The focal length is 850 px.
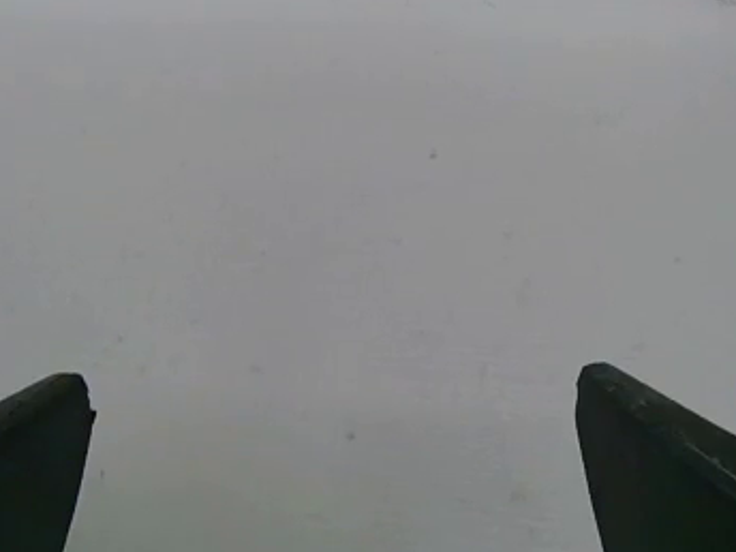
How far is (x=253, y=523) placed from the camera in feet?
0.884

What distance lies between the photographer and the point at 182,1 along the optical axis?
465 mm

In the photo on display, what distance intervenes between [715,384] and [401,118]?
0.182 m

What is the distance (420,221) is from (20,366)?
0.165 metres

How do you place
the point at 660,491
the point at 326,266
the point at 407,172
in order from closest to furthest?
1. the point at 660,491
2. the point at 326,266
3. the point at 407,172

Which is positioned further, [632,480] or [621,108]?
[621,108]

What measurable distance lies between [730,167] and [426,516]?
0.208 metres

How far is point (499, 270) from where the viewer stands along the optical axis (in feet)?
1.089

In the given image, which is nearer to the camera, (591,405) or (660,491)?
(660,491)

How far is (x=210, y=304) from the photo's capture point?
1.074 feet

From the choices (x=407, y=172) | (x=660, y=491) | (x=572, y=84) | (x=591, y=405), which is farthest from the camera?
(x=572, y=84)

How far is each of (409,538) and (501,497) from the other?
0.033m

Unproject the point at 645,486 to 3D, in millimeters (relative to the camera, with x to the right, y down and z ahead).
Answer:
(37, 28, 114)

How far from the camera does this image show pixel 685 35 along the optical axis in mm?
426

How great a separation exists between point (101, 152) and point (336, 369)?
16.4 cm

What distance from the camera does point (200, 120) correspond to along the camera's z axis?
1.308ft

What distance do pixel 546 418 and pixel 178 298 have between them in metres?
0.146

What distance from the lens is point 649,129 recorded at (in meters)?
0.381

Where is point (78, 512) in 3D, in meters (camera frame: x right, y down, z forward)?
(-0.094, 0.077, 0.274)

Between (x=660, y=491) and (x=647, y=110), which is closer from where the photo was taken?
(x=660, y=491)

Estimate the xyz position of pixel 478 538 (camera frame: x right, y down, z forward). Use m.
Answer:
(0.034, 0.082, 0.263)

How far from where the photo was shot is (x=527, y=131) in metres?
0.384

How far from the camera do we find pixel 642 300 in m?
0.320
